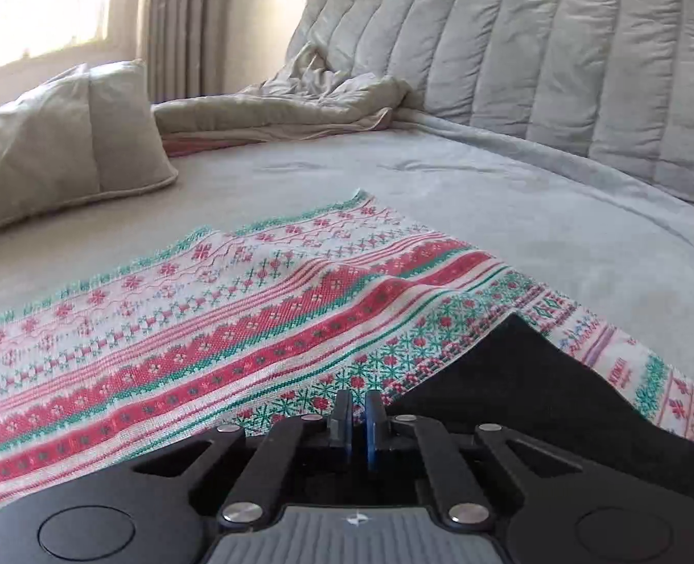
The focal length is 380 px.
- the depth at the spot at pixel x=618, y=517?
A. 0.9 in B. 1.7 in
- B.
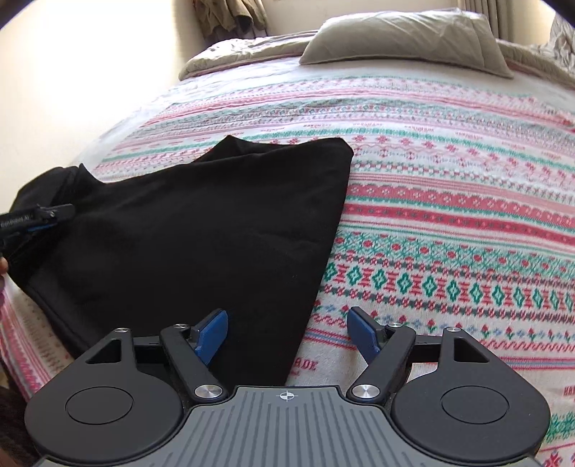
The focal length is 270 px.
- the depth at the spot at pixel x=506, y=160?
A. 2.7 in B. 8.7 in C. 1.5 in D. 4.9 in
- B.
